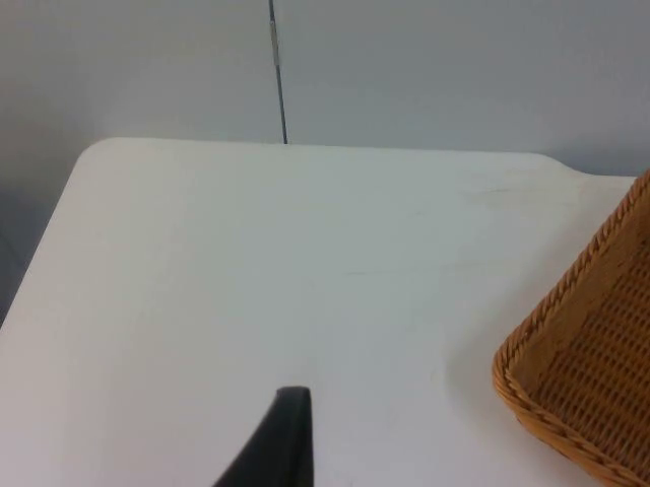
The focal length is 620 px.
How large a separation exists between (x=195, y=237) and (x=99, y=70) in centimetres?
18.8

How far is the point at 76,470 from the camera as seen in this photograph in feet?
1.494

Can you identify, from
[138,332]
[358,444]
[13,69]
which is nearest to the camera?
[358,444]

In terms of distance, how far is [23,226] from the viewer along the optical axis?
820 mm

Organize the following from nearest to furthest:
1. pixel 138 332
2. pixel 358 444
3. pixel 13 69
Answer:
pixel 358 444 < pixel 138 332 < pixel 13 69

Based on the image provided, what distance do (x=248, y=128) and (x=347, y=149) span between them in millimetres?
108

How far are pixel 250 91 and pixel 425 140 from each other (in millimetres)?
188

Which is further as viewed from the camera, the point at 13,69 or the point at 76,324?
the point at 13,69

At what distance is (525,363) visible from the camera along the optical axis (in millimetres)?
452

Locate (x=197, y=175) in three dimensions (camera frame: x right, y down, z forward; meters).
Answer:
(-0.137, -0.083, 0.649)

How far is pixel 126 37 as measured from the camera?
57.3 cm

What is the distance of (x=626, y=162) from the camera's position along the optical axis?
66.8cm

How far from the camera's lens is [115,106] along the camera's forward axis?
2.111 feet

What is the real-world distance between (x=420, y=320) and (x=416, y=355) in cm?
3.5

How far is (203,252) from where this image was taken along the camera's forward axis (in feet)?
1.917

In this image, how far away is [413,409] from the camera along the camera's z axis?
484mm

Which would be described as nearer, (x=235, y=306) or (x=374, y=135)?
(x=235, y=306)

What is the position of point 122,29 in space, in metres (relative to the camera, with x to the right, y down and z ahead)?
(-0.186, -0.203, 0.567)

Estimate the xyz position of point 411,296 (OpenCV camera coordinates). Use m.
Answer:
(0.073, 0.037, 0.550)

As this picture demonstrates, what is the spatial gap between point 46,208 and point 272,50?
0.391 metres

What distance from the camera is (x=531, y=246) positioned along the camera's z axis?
23.09 inches

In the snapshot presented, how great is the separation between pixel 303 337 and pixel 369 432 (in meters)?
0.098

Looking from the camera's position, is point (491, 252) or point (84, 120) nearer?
point (491, 252)
